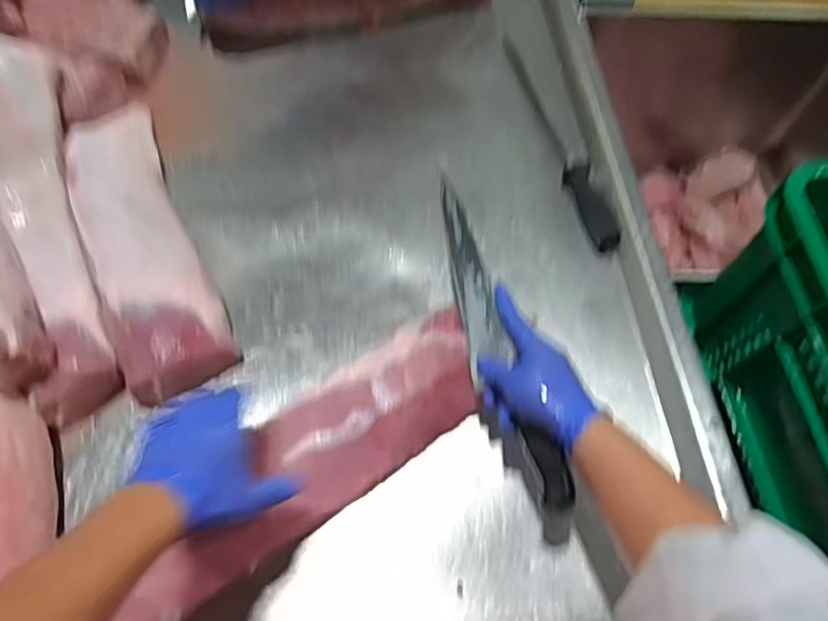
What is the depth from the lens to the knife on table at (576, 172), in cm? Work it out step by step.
Edge pixels: (506, 35), (608, 253)
Real size across the view ~ 32.9 cm
Size in pixels = sqrt((608 - 506)**2 + (253 - 35)**2) = 241 px
Focal length ~ 600 px
Depth = focal length * real size / size in pixels = 600 * 32.9 / 241 = 81.9 cm
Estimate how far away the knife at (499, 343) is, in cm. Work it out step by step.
Edge pixels: (439, 190), (569, 510)
Real size across the view ~ 33.6 cm
Size in pixels = sqrt((569 - 439)**2 + (510 - 190)**2) = 345 px
Depth = focal length * real size / size in pixels = 600 * 33.6 / 345 = 58.4 cm
